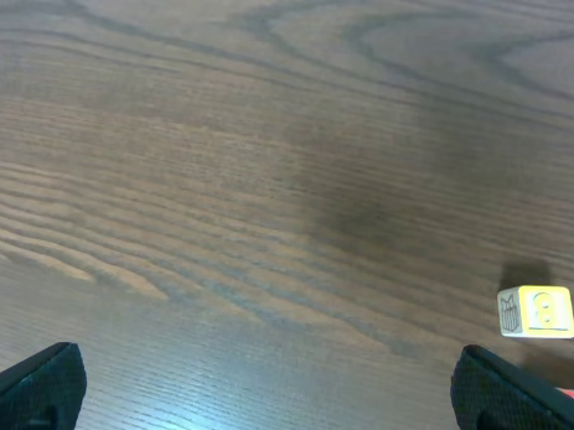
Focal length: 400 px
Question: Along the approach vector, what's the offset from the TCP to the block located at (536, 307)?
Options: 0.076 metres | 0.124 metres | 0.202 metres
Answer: 0.124 metres

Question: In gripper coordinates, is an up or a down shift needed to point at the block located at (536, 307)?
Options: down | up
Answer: down

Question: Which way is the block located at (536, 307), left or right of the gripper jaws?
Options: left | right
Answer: right

